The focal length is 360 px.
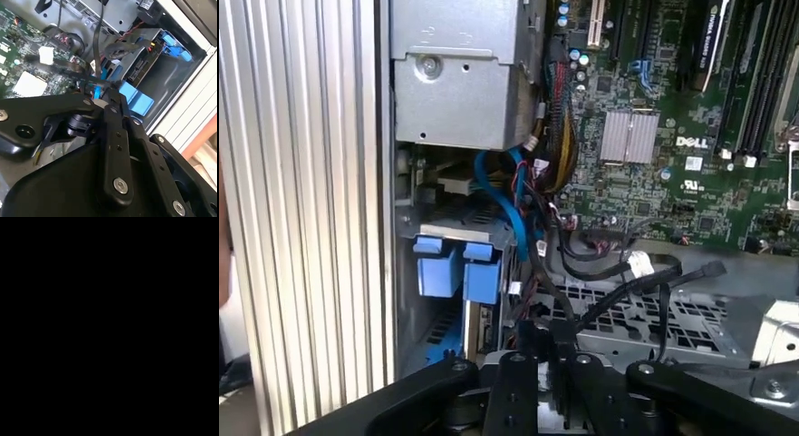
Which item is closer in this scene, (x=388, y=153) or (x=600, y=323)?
(x=388, y=153)

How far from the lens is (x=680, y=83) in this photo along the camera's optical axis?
0.862 ft

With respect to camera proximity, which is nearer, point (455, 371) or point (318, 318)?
point (455, 371)

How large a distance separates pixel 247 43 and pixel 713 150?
0.476 metres

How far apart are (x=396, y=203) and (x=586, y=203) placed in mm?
185

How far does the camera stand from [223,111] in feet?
1.318

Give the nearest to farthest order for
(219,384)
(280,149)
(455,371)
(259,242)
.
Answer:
1. (455,371)
2. (280,149)
3. (259,242)
4. (219,384)

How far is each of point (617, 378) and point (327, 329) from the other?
45.6cm

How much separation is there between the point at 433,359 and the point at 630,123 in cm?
25.2

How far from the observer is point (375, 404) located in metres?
0.089

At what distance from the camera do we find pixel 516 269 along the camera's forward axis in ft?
0.959

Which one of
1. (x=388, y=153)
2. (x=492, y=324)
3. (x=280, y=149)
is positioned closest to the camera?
(x=388, y=153)

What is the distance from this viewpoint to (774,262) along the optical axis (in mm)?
336

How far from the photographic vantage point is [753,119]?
290 mm

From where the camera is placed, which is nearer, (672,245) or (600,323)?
(600,323)

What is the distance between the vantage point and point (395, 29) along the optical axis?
18.3cm

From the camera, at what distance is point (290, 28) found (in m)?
0.363

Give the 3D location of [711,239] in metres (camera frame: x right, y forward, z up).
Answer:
(0.188, 0.331, -0.016)

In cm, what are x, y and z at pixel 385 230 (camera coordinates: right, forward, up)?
(-7.5, 21.4, -0.5)

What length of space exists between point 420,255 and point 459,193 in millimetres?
65

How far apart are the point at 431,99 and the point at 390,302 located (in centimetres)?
12.7

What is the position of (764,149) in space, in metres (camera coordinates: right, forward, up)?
(0.216, 0.300, 0.062)

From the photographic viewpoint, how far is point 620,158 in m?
0.315
